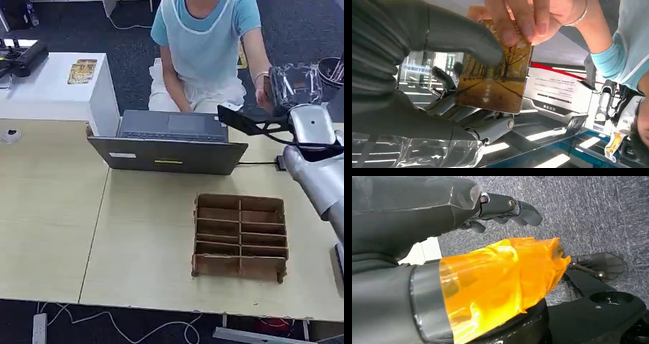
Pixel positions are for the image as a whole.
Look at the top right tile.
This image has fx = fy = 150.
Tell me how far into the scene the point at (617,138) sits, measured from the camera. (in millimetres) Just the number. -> 1494
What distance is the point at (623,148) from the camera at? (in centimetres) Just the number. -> 151.4
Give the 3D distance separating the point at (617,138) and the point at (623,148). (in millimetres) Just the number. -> 128
